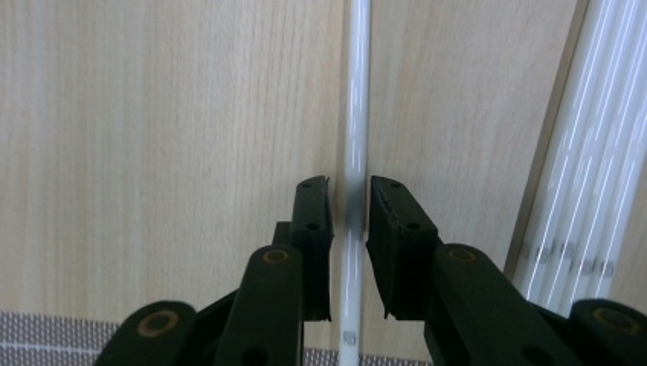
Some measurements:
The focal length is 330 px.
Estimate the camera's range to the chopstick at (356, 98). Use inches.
Maybe 4.3 inches.

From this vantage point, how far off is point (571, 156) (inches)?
It's roughly 4.3 inches from the lens.

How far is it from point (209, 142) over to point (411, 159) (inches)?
Somewhere around 2.7 inches.

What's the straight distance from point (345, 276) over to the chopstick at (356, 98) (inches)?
I'd say 2.5 inches.

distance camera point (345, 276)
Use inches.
Estimated at 4.7 inches.

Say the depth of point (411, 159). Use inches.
4.4 inches.

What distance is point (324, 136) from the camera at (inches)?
The depth is 4.4 inches.

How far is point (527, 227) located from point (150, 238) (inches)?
About 5.3 inches, straight-line.

